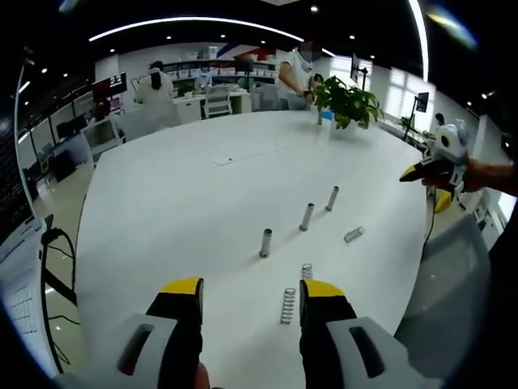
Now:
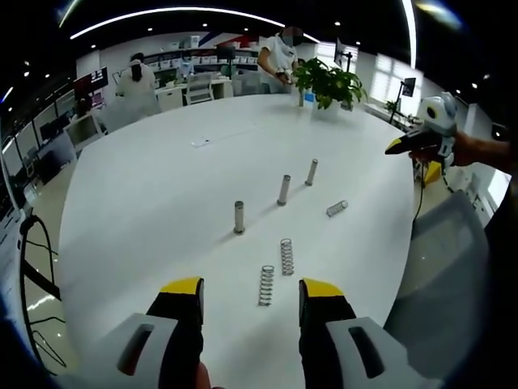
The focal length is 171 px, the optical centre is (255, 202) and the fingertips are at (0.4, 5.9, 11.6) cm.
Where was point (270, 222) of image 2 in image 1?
[293, 247]
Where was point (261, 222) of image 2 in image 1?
[284, 247]
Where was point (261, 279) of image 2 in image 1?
[283, 301]
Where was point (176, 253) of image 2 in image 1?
[200, 272]
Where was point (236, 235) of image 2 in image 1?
[261, 258]
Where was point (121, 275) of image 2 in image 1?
[140, 289]
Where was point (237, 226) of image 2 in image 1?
[263, 250]
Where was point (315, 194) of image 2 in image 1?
[334, 219]
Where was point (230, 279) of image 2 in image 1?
[254, 300]
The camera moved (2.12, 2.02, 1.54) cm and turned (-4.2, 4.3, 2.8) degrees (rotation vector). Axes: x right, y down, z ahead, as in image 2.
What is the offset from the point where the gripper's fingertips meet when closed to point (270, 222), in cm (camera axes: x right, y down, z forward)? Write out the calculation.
In image 1: (293, 247)
Lens distortion: too large to triangulate
Depth by eye ≈ 26.9 cm
Right of the camera = (x − centre x) × depth ÷ focal length = (270 − 255) × 26.9 ÷ 171 = 2.4 cm
Down from the camera = (y − centre y) × depth ÷ focal length = (222 − 202) × 26.9 ÷ 171 = 3.1 cm
Offset = (right, down, depth) − fingertips = (2.4, 3.1, 26.9) − (0.4, 5.9, 11.6) = (2.0, -2.8, 15.3) cm
Would the fingertips close on that exact spot? no
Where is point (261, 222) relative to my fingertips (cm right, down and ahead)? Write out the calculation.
In image 1: (284, 247)
Lens distortion: too large to triangulate
Depth by eye ≈ 26.8 cm
Right of the camera = (x − centre x) × depth ÷ focal length = (261 − 255) × 26.8 ÷ 171 = 0.9 cm
Down from the camera = (y − centre y) × depth ÷ focal length = (222 − 202) × 26.8 ÷ 171 = 3.1 cm
Offset = (right, down, depth) − fingertips = (0.9, 3.1, 26.8) − (0.4, 5.9, 11.6) = (0.5, -2.8, 15.2) cm
Would the fingertips close on that exact spot? no
